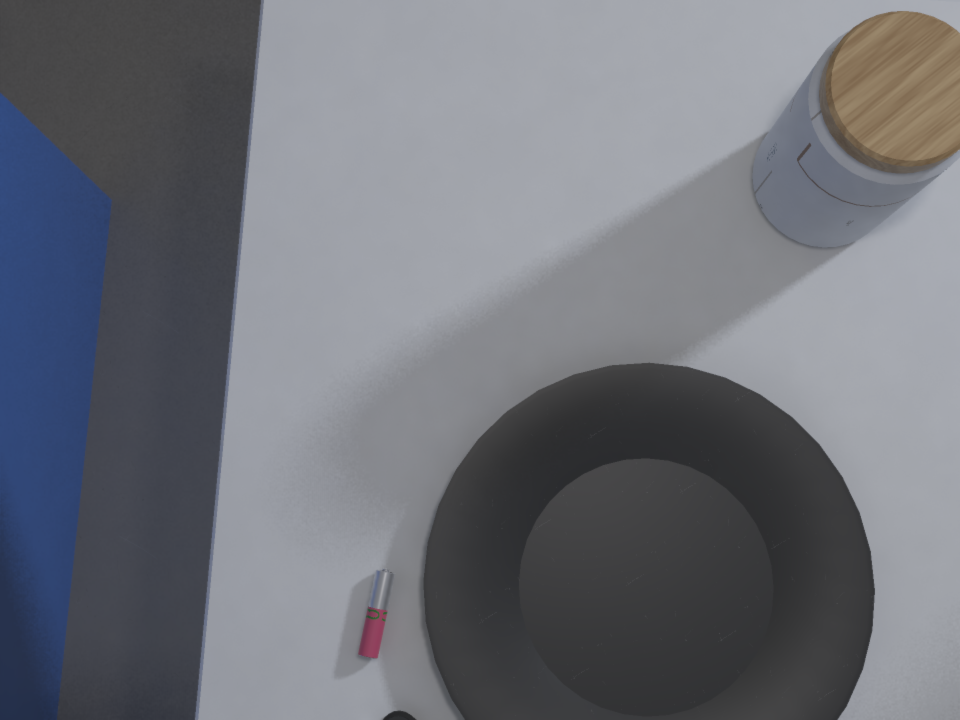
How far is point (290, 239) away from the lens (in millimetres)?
729

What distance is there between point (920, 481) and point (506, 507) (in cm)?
21.8

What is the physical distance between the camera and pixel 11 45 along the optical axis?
1.397 m

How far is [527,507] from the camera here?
702mm

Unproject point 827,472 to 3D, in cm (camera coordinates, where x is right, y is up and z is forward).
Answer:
(17.9, -5.8, 69.6)

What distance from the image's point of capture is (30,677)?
121.5 centimetres

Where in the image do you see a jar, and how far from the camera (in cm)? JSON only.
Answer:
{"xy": [863, 130], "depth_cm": 58.2}

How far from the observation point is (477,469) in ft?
2.285

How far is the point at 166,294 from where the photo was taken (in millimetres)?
1360

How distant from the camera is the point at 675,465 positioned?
70.8 centimetres

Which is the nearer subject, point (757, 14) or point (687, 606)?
point (687, 606)

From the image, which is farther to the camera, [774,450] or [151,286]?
[151,286]

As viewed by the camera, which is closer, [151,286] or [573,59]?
[573,59]

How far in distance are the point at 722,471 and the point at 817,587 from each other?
0.075 metres

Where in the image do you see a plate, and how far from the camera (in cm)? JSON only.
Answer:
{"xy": [648, 558], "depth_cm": 70.1}

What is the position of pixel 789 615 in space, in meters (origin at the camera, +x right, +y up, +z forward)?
(0.159, -0.131, 0.694)

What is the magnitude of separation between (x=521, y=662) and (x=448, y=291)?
19.8 centimetres

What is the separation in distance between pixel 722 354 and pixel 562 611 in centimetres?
16.0

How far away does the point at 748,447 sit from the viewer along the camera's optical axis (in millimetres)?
702
